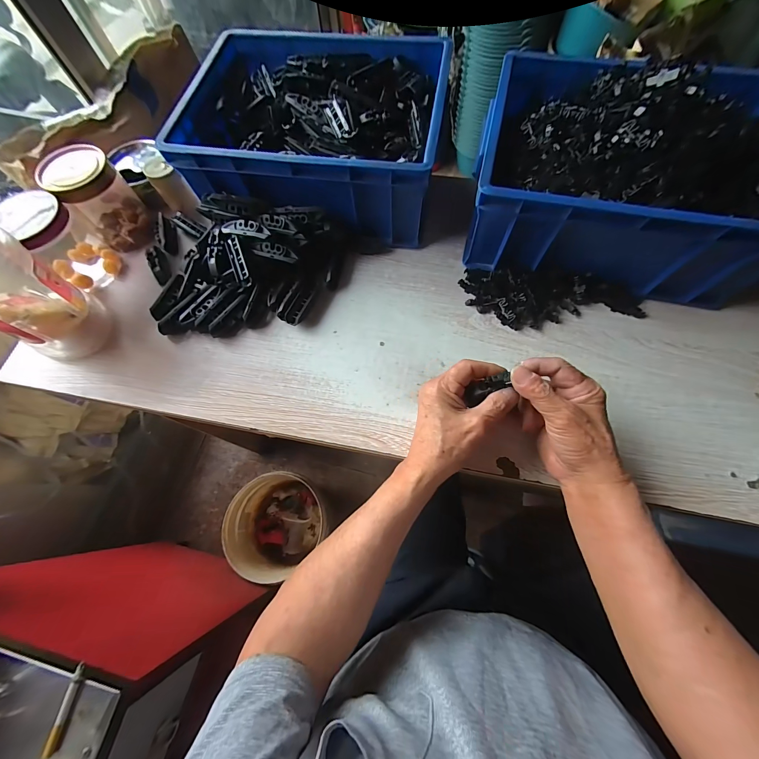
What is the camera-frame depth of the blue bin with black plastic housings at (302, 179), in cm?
46.7
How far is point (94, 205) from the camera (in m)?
0.42
